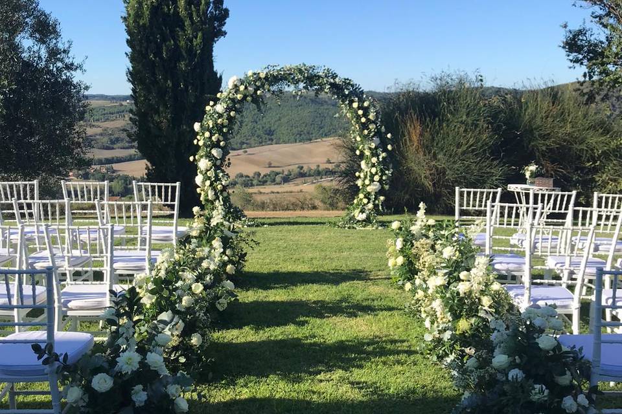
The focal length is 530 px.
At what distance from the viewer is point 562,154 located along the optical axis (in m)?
12.6

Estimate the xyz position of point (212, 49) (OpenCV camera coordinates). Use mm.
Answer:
(-2175, -3474, 11727)

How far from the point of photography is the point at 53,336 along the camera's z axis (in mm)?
2240

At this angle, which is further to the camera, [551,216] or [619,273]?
[551,216]

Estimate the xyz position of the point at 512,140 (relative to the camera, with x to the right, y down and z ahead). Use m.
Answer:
(4.85, -1.62, 12.83)

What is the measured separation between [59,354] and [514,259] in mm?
3544

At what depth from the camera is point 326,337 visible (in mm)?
3996

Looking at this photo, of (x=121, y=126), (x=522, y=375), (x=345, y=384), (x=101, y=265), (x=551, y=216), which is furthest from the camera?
(x=121, y=126)

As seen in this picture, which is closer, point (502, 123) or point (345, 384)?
point (345, 384)

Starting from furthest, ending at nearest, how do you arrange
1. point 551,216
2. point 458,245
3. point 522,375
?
point 551,216
point 458,245
point 522,375

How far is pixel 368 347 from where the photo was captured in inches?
150

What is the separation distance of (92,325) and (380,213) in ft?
25.8

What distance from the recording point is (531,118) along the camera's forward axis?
12656mm

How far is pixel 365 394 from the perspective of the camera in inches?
121

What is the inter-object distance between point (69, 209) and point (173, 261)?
6.09 feet

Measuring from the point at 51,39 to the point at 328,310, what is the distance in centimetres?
1095

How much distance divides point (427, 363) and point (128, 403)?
6.76ft

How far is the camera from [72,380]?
6.88ft

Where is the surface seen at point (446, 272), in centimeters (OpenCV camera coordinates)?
(87, 42, 342)

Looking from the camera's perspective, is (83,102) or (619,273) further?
(83,102)

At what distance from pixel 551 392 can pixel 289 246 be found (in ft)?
18.5

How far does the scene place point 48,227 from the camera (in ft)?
11.0

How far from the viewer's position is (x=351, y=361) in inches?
140
